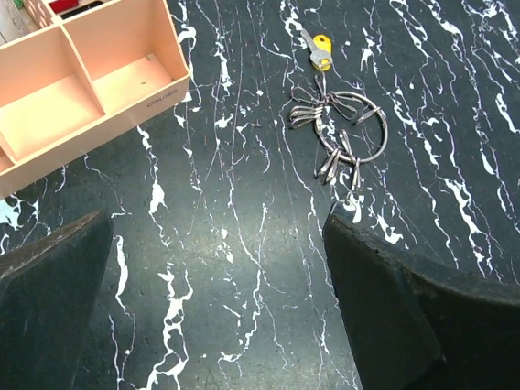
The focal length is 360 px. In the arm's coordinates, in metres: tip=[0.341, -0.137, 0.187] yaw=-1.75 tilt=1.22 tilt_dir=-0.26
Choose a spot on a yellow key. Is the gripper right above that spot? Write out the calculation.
Yellow key: at (321, 41)
Where the gripper would land: (179, 260)
Error right in the picture ≈ 0.153 m
Error up in the picture ≈ 0.250 m
Picture right, in the arm's axes = (cos(yaw), sin(yaw)) = (cos(-1.75), sin(-1.75)) = (-0.178, -0.984)
Picture up, in the arm's axes = (-sin(yaw), cos(yaw)) = (0.984, -0.178)
Move = error right × picture right + error up × picture up = 0.153 × (-0.178, -0.984) + 0.250 × (0.984, -0.178) = (0.219, -0.195) m
New position = tip + move = (0.341, -0.137) + (0.219, -0.195) = (0.560, -0.332) m
Distance to move = √(0.219² + (-0.195)²) = 0.293 m
Lined up (within 0.02 m)? 0.293 ≥ 0.02, so no
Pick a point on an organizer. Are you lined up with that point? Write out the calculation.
Organizer: at (24, 106)
Where the gripper would land: (179, 260)
Error right in the picture ≈ -0.138 m
Error up in the picture ≈ 0.119 m
Picture right, in the arm's axes = (cos(yaw), sin(yaw)) = (cos(-1.75), sin(-1.75)) = (-0.178, -0.984)
Picture up, in the arm's axes = (-sin(yaw), cos(yaw)) = (0.984, -0.178)
Move = error right × picture right + error up × picture up = -0.138 × (-0.178, -0.984) + 0.119 × (0.984, -0.178) = (0.142, 0.115) m
New position = tip + move = (0.341, -0.137) + (0.142, 0.115) = (0.483, -0.022) m
Distance to move = √(0.142² + 0.115²) = 0.183 m
Lined up (within 0.02 m)? 0.183 ≥ 0.02, so no
